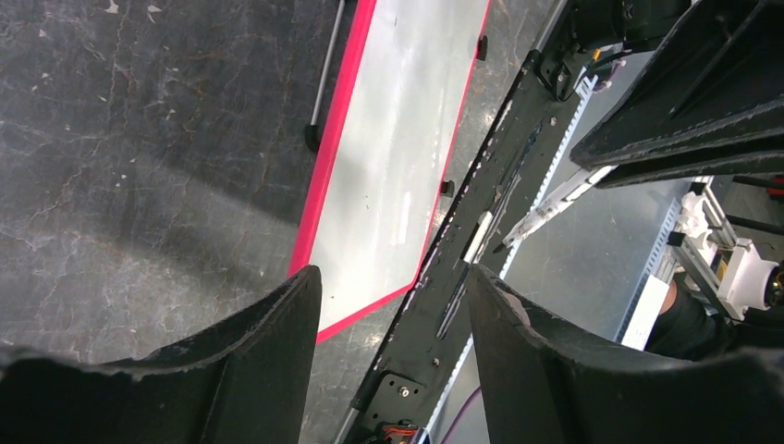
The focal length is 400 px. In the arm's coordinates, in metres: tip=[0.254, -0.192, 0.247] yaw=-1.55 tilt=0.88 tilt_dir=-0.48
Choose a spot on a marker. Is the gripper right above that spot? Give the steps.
Marker: pixel (581, 182)
Spot straight below the gripper: (338, 247)
Gap right in the image ≈ 0.091 m
Gap up in the image ≈ 0.032 m
Image right, in the arm's axes = (cos(yaw), sin(yaw)) = (cos(-1.55), sin(-1.55)) = (0.021, -1.000)
Image up, in the arm's axes = (-sin(yaw), cos(yaw)) = (1.000, 0.021)
Move = gap right × image right + gap up × image up = 0.091 × (0.021, -1.000) + 0.032 × (1.000, 0.021) = (0.034, -0.090) m
Target = tip + move = (0.254, -0.192) + (0.034, -0.090) = (0.288, -0.282) m
Length of the move = √(0.034² + (-0.090)²) = 0.096 m
Lined up (within 0.02 m)? 0.096 ≥ 0.02, so no
